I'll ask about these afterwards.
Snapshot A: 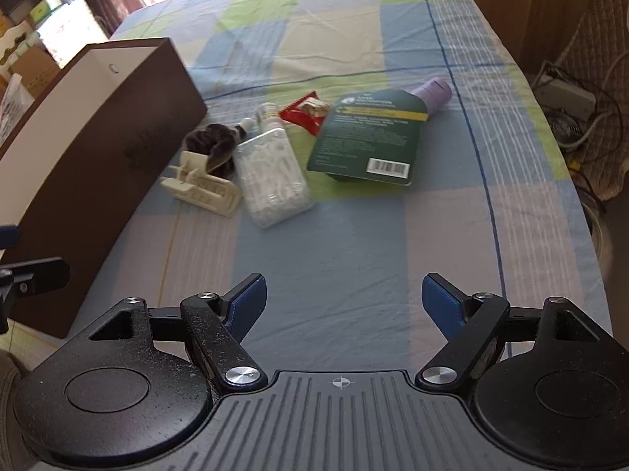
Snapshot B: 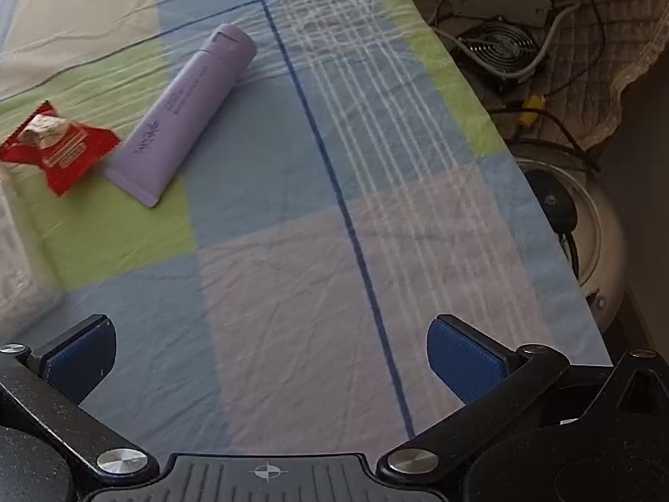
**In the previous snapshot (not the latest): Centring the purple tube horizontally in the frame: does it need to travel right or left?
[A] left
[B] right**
[A]

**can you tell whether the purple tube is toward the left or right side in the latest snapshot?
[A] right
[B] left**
[B]

